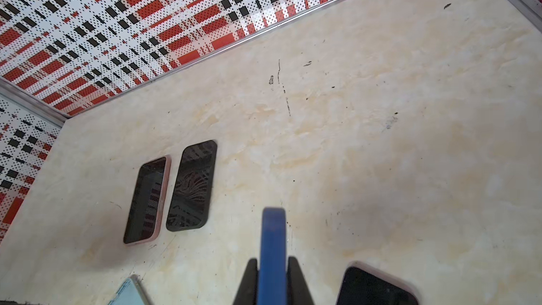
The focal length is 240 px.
[request] What is the longest dimension of the phone at [188, 210]? Report lengths in centimeters.
[reply] 14.6 centimeters
[request] i need the depth for the phone at [188, 210]
Report lengths in centimeters.
[reply] 38.5 centimeters
